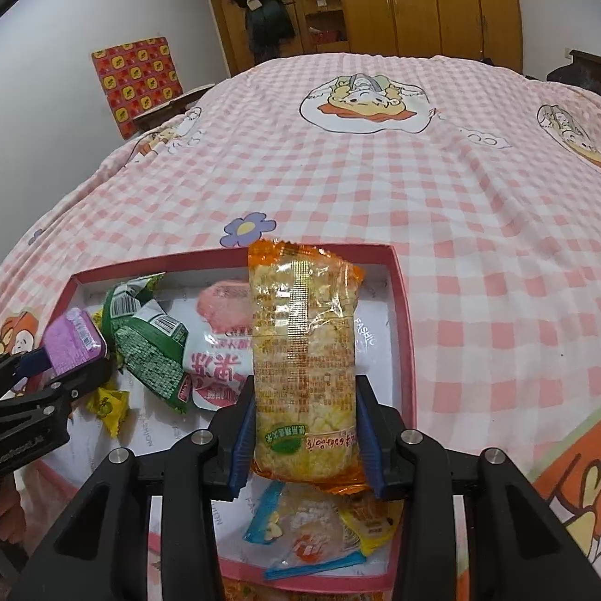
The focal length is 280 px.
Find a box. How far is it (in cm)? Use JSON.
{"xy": [403, 324], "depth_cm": 13.0}
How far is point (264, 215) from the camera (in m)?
0.255
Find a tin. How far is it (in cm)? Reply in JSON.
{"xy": [71, 341], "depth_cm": 14.9}
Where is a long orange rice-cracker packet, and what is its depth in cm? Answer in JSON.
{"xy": [303, 333], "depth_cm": 9.9}
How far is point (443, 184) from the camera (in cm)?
25.8
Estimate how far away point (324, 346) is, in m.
0.099
